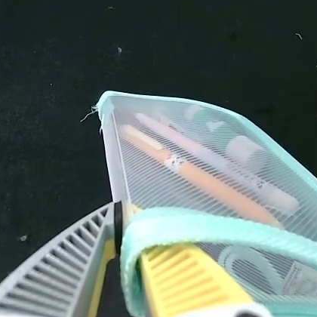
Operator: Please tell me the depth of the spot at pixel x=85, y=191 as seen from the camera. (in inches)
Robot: 10.5in
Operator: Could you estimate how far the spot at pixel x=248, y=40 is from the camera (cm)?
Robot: 32.9cm
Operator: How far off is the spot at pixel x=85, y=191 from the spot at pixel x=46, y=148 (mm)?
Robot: 47mm
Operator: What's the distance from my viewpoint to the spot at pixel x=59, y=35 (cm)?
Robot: 29.9cm
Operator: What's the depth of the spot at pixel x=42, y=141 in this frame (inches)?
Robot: 10.6in
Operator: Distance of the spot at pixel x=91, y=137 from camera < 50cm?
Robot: yes
